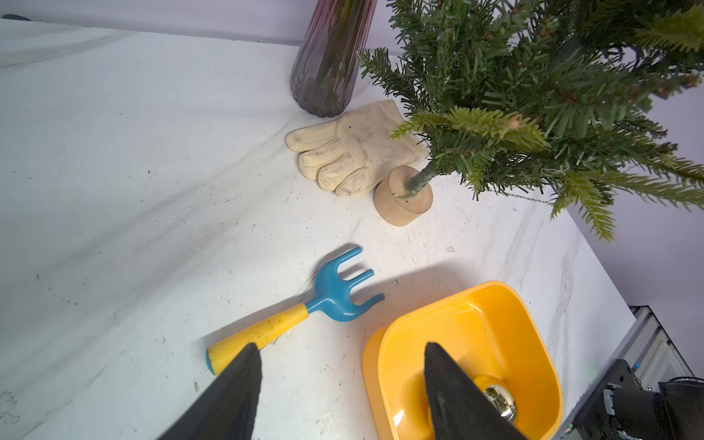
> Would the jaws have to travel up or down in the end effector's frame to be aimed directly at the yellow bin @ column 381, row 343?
Go down.
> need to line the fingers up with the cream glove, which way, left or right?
That's right.
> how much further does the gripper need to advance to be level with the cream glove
Looks like 34.6 centimeters.
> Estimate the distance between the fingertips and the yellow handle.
That's about 19.1 centimeters.
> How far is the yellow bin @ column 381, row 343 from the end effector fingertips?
The yellow bin is 17.3 centimeters away.
